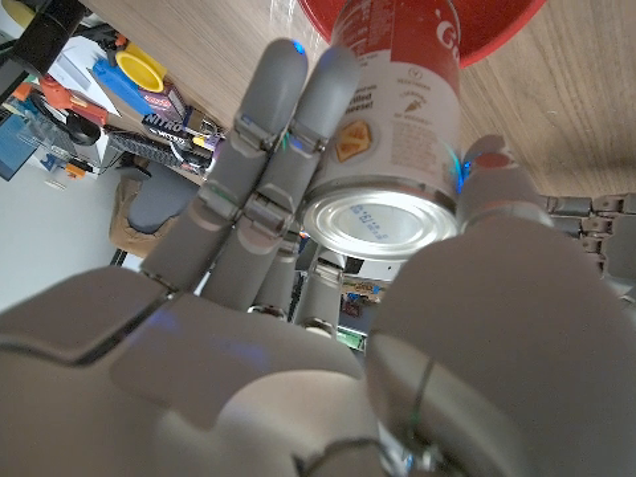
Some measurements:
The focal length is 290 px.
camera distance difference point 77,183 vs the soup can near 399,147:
161.5 centimeters
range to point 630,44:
21.8 centimeters
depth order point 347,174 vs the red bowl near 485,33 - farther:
The red bowl near 485,33
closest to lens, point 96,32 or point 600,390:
Point 600,390
